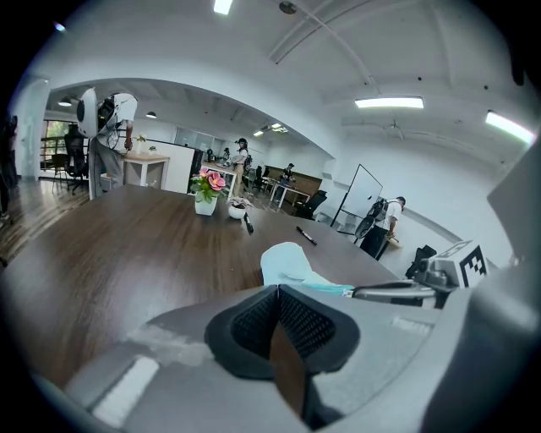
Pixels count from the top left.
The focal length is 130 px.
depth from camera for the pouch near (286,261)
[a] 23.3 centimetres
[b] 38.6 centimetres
a
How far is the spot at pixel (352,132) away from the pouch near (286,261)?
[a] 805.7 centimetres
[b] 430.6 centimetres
b
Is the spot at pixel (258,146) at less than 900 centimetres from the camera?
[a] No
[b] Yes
b
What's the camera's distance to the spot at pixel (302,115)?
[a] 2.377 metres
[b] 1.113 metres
a
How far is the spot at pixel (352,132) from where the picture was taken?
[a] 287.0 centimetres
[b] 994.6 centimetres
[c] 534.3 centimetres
a
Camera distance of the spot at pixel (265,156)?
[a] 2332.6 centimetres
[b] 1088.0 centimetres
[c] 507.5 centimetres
c
